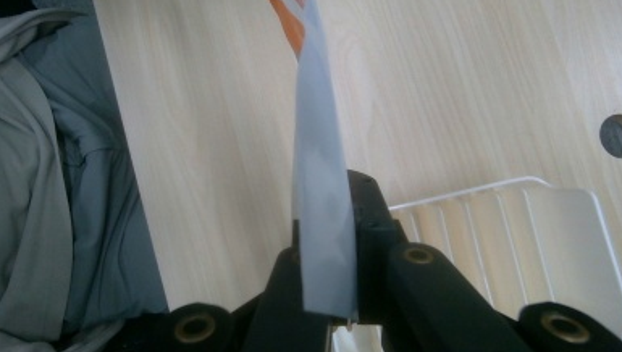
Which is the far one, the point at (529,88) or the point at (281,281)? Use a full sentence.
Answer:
Of the point at (529,88) and the point at (281,281), the one with the larger depth is the point at (529,88).
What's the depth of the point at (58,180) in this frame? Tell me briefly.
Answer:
The point at (58,180) sits 37.7 cm from the camera.
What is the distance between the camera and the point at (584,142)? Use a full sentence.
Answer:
From where the picture was taken, the point at (584,142) is about 38.6 cm away.
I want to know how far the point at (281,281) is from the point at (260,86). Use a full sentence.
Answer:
In the real scene, the point at (281,281) and the point at (260,86) are separated by 33.1 cm, point to point.
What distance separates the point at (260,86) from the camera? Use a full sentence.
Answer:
The z-distance from the camera to the point at (260,86) is 37.4 cm.
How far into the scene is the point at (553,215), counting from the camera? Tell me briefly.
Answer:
The point at (553,215) sits 31.7 cm from the camera.
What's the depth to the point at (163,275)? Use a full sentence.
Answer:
Measured from the camera, the point at (163,275) is 35.1 cm away.
